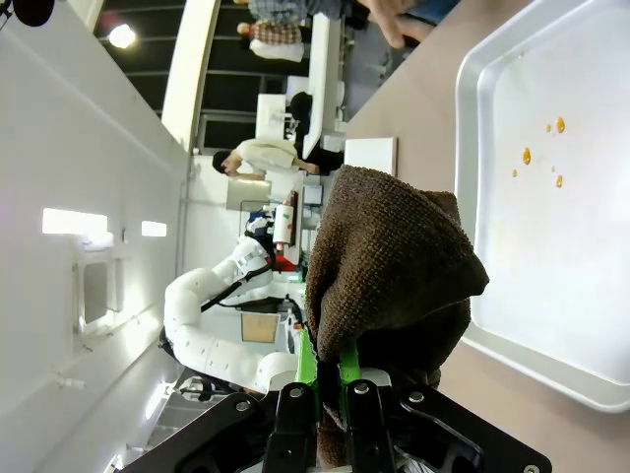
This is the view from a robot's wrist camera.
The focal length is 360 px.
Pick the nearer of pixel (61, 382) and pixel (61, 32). pixel (61, 32)
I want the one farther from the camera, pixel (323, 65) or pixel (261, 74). pixel (261, 74)
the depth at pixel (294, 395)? 0.10 m
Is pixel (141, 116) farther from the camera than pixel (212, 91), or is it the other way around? pixel (212, 91)
